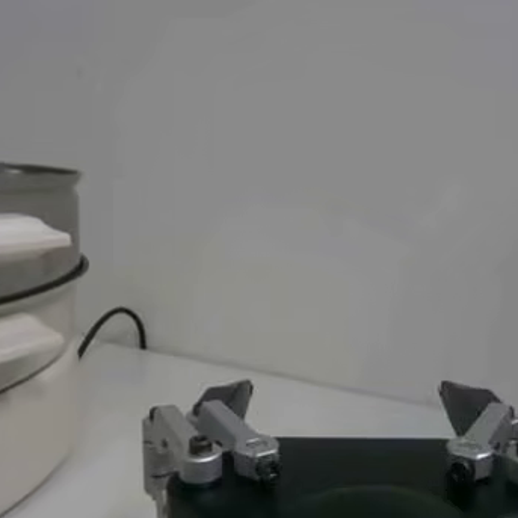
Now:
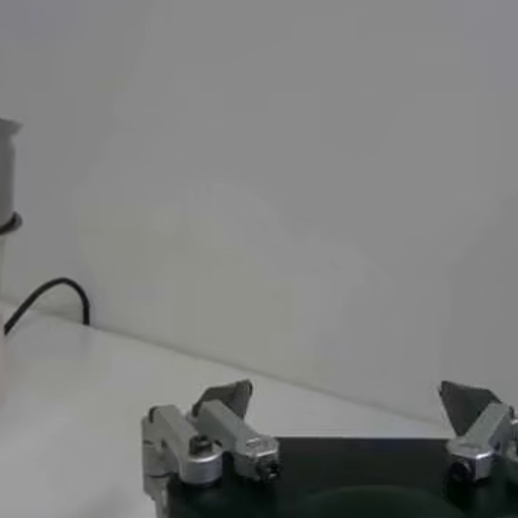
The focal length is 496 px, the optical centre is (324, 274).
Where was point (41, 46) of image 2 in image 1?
[79, 91]
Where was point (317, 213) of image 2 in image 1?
[356, 225]
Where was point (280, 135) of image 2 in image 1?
[313, 153]
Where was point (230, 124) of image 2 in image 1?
[264, 147]
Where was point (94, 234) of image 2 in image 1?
[143, 263]
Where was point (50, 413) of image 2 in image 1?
[127, 436]
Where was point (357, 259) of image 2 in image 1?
[398, 265]
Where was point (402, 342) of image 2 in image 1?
[449, 341]
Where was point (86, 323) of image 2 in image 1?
[143, 348]
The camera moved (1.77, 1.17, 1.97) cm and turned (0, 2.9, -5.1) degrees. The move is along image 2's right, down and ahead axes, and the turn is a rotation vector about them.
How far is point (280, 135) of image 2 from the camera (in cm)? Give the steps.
Match in image 1: (313, 153)
Lens distortion: small
With the camera's turn undone = (313, 153) rotated by (0, -2.9, 5.1) degrees = (299, 151)
Shift in x = 299 − 280 = 19 px
Pixels from centre = 299 − 324 = -25 px
Depth = (focal length × move right − pixels from centre × move ahead) / shift = (496 × 1.77 − (-25) × 1.97) / 19 = (877.92 − (-49.25)) / 19 = 927.17 / 19 = 48.8 cm
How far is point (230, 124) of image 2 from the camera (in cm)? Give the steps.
Match in image 1: (264, 147)
Lens distortion: small
With the camera's turn undone = (264, 147) rotated by (0, -2.9, 5.1) degrees = (250, 140)
Shift in x = 250 − 230 = 20 px
Pixels from centre = 250 − 324 = -74 px
Depth = (focal length × move right − pixels from centre × move ahead) / shift = (496 × 1.77 − (-74) × 1.97) / 20 = (877.92 − (-145.78)) / 20 = 1023.7 / 20 = 51.2 cm
